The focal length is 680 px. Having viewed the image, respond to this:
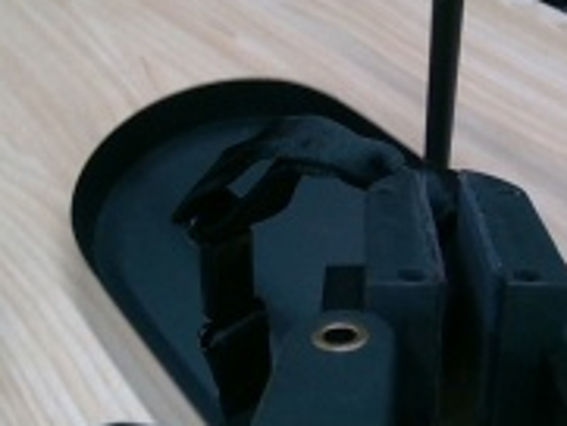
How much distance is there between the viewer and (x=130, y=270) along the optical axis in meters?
0.343

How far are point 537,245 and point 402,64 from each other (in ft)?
1.205

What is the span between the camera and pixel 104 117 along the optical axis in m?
0.426

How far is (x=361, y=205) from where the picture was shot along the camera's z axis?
0.353 meters

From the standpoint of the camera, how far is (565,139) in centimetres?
36.9

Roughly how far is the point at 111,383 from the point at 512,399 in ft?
0.836

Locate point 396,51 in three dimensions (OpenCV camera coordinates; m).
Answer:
(0.075, -0.106, 0.440)

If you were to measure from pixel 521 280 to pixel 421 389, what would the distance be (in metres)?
0.017

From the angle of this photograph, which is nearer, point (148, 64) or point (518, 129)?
point (518, 129)

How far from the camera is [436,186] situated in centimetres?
10.9

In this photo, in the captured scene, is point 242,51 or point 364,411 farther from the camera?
point 242,51

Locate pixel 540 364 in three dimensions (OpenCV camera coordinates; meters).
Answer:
(0.030, 0.018, 0.075)

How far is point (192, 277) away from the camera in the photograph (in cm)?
33.6

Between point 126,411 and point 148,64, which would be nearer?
point 126,411

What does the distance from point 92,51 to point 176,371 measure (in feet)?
0.852

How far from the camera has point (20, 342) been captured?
0.327 meters

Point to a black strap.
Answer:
(308, 148)

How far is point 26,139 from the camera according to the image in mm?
420
